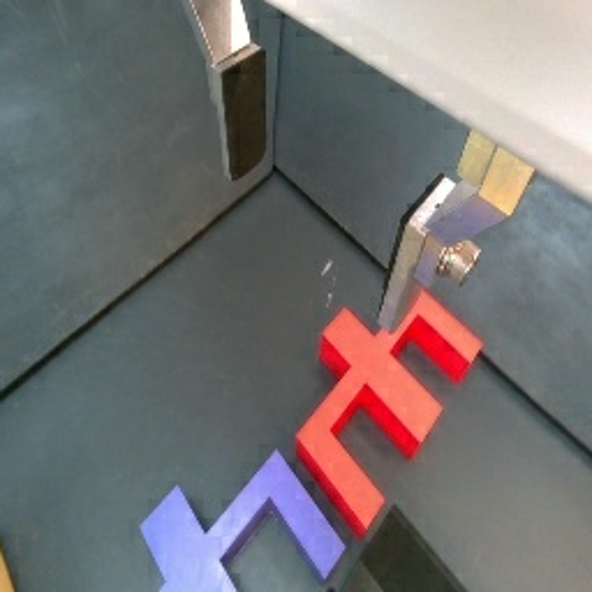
How long would a straight line from the point at x=280, y=253 to the point at x=202, y=479 be?
1. 0.187 meters
2. 0.107 meters
-> 1. 0.187 meters
The point at x=202, y=479 is less than 0.2 meters from camera, true?
1. No
2. Yes
-> 1. No
What depth does the camera see the point at x=223, y=408 at?
1. 0.308 meters
2. 0.509 meters
-> 1. 0.308 meters
